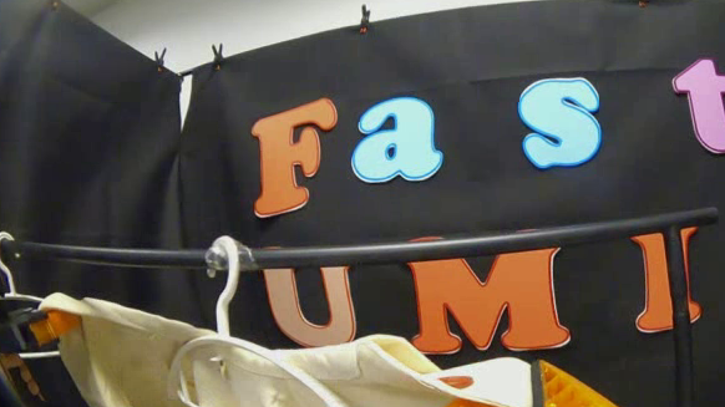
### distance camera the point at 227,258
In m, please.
Approximately 0.337 meters

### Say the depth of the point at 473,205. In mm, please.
Approximately 877 millimeters

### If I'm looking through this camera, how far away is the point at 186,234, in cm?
Approximately 118.4 centimeters

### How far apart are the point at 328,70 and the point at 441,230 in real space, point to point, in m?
Approximately 0.626 meters

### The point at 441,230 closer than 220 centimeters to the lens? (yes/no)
Yes

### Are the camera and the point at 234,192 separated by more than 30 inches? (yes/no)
Yes

